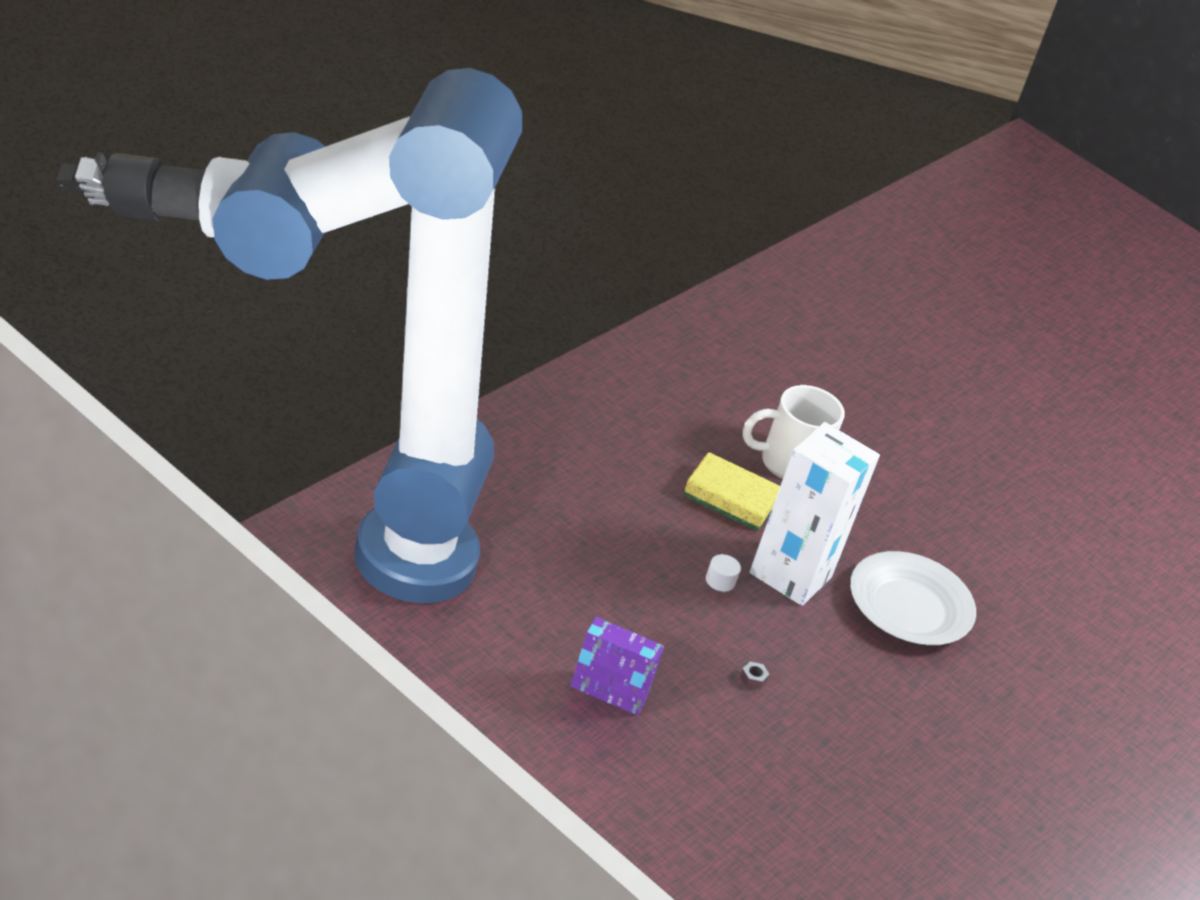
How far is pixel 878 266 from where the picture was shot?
322.5 cm

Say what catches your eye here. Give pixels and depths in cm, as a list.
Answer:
- nut (752,679): 255.7 cm

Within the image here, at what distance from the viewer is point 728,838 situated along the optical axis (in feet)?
7.866

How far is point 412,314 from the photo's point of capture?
235.8 centimetres

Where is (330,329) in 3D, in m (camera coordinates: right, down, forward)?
(-0.484, -0.216, 4.268)

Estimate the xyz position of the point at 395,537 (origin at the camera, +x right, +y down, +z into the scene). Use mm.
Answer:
(-218, 93, 2539)

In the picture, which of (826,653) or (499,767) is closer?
(499,767)

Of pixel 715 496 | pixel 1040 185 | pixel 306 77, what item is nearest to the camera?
pixel 715 496

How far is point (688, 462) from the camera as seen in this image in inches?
111.30

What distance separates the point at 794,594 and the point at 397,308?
1827 mm

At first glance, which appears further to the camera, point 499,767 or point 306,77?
point 306,77

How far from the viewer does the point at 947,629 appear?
269.0 centimetres

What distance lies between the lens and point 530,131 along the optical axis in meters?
4.893

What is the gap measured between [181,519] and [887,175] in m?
3.378

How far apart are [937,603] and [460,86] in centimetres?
88.0

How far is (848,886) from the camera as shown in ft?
7.823

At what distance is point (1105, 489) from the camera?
2.964 metres

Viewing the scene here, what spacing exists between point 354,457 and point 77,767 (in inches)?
74.17
